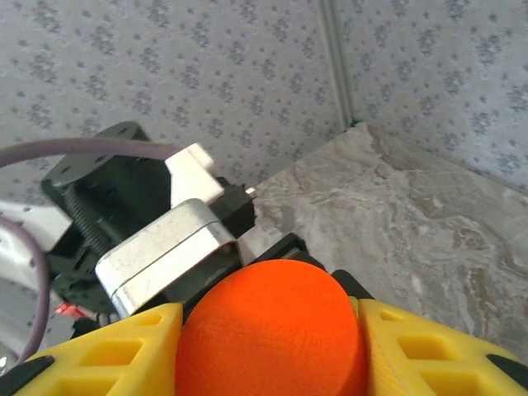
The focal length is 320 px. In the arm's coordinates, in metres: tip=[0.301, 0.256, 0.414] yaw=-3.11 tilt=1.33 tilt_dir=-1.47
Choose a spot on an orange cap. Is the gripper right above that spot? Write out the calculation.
Orange cap: at (272, 322)
Where the gripper would land: (268, 320)
Error right in the picture ≈ 0.004 m
Error up in the picture ≈ -0.007 m
Picture right, in the arm's axes = (cos(yaw), sin(yaw)) = (cos(-3.11), sin(-3.11)) = (-1.000, -0.032)
Picture up, in the arm's axes = (-sin(yaw), cos(yaw)) = (0.032, -1.000)
Move = error right * picture right + error up * picture up = 0.004 * (-1.000, -0.032) + (-0.007) * (0.032, -1.000) = (-0.004, 0.007) m
Target = tip + move = (0.301, 0.256) + (-0.004, 0.007) = (0.297, 0.263) m
Distance to move = sqrt((-0.004)^2 + 0.007^2) = 0.008 m
Lined up (within 0.02 m)? 0.008 < 0.02, so yes
